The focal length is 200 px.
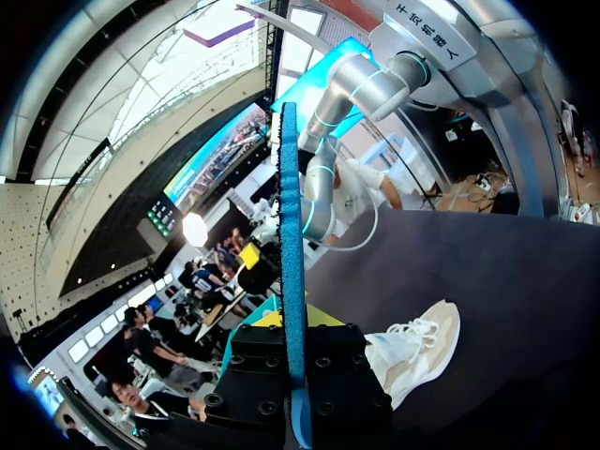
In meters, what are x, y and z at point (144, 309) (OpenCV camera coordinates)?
(-2.088, 1.095, 1.936)

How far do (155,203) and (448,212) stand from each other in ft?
24.192

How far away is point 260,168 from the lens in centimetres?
654.9

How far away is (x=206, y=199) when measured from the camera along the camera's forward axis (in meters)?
6.166

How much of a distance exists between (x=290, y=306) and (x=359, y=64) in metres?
0.500

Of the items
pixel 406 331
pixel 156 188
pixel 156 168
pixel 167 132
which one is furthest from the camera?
pixel 156 188

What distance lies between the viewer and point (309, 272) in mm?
1067

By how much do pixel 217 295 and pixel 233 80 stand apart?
216.14 inches

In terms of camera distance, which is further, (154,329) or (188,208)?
(188,208)

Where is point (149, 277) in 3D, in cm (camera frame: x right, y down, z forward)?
(-545.6, 178.0, 563.0)

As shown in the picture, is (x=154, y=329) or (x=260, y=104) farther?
(x=260, y=104)

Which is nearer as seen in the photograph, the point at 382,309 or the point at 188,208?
the point at 382,309

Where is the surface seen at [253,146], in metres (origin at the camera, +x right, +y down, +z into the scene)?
(-1.490, -2.764, 6.116)

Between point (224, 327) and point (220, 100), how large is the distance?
565.5 cm

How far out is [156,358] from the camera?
4.431 ft

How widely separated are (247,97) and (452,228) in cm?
659.1

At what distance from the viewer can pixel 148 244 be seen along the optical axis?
5566 millimetres

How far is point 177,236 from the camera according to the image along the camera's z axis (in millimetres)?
5972

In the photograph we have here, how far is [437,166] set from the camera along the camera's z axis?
1604 millimetres

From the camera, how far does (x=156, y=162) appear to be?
4.406 m

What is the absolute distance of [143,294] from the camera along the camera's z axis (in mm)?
5164

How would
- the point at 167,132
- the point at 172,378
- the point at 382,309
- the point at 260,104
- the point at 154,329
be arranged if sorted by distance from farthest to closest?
1. the point at 260,104
2. the point at 167,132
3. the point at 154,329
4. the point at 172,378
5. the point at 382,309

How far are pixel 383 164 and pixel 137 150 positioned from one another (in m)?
5.721
